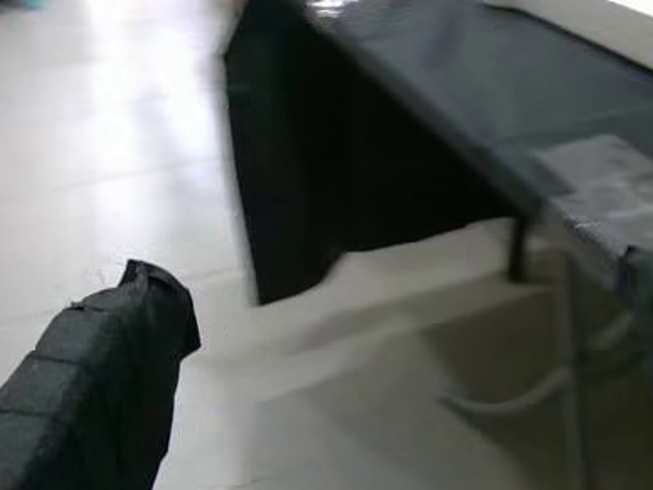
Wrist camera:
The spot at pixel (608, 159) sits 375 mm from the camera.
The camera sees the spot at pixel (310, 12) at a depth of 649 mm.
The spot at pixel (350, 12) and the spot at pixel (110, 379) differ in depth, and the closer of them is the spot at pixel (110, 379).
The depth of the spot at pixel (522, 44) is 537 mm.
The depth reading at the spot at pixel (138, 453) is 87 mm.
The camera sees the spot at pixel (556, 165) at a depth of 374 mm.
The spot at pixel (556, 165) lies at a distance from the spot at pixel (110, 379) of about 336 mm.
